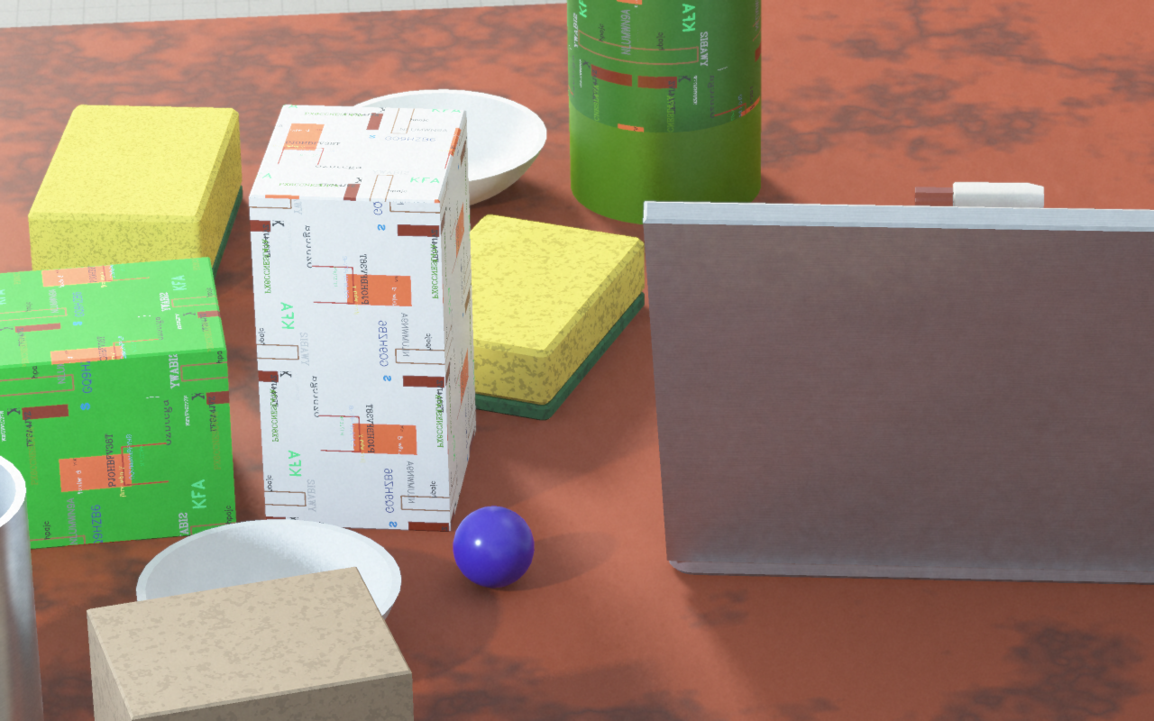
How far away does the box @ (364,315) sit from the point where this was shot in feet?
5.4
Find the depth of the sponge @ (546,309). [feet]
5.8
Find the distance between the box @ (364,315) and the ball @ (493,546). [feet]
0.3
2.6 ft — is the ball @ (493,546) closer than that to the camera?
no
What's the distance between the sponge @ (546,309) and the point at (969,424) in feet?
0.8
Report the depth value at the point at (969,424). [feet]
5.1
